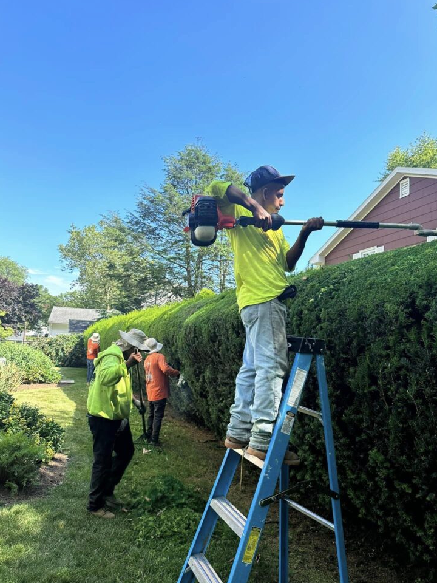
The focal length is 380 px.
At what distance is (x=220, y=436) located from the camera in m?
6.84

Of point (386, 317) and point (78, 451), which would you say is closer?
point (386, 317)

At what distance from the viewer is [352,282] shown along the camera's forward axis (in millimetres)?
3349

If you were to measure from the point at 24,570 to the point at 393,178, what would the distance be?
13099 millimetres

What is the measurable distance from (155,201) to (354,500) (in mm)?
28895

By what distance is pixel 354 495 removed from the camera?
10.1ft

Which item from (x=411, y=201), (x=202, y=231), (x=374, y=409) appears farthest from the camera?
(x=411, y=201)

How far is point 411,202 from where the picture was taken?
11.6 m

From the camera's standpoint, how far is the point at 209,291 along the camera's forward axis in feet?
30.7

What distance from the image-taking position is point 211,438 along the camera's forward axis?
736 cm

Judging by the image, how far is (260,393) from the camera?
2.33 m

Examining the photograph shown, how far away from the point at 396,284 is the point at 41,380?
15542 mm

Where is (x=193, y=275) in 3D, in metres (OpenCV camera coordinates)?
(-1.89, -1.24, 28.78)

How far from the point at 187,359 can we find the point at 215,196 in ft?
17.1

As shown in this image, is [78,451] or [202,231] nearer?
[202,231]

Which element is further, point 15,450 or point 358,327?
point 15,450

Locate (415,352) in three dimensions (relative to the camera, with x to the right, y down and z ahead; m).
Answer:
(1.32, 0.41, 2.50)

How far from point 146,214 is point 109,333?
51.0ft

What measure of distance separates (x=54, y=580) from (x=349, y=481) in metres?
2.49

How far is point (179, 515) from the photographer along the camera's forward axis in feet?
13.0

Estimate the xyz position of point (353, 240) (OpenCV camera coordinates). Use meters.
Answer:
(4.95, -1.86, 13.73)

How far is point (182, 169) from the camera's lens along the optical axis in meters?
30.8

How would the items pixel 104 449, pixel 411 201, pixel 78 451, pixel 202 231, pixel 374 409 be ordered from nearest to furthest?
1. pixel 202 231
2. pixel 374 409
3. pixel 104 449
4. pixel 78 451
5. pixel 411 201
